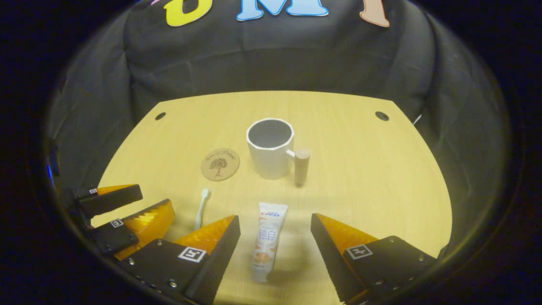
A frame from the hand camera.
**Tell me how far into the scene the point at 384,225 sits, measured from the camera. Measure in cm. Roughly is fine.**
18

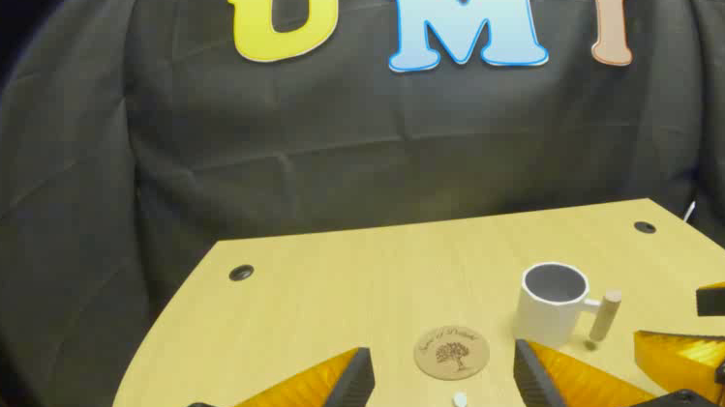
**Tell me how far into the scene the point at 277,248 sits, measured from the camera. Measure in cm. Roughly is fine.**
68

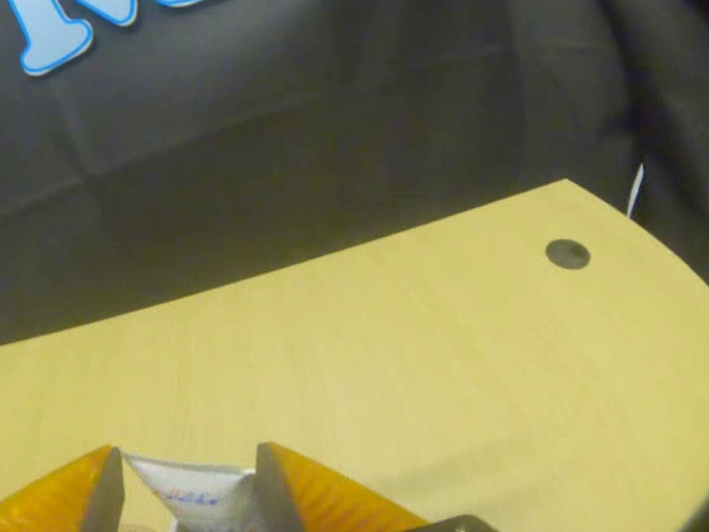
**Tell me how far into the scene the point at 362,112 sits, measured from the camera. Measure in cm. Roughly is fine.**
49

